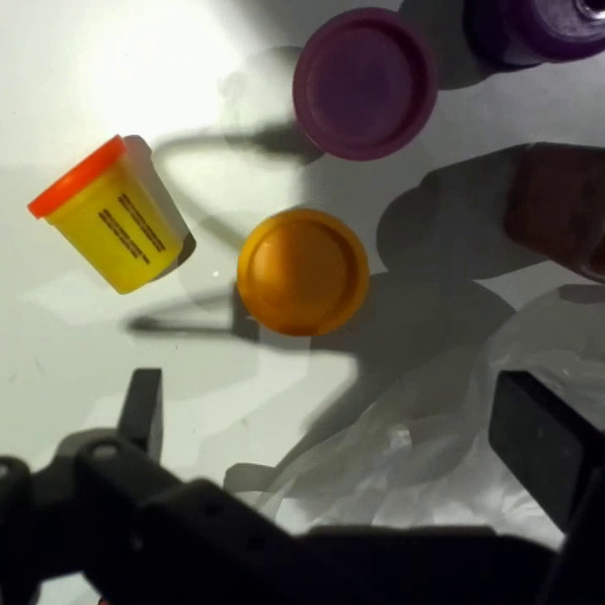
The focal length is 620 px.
**Teleop here, how wide is the orange pot seen at column 303, row 273 so I can set the jaws (centimetres)?**
Around 5 centimetres.

**What distance is the orange pot seen at column 303, row 273 from the camera at (centimetres)?**
Around 24 centimetres.

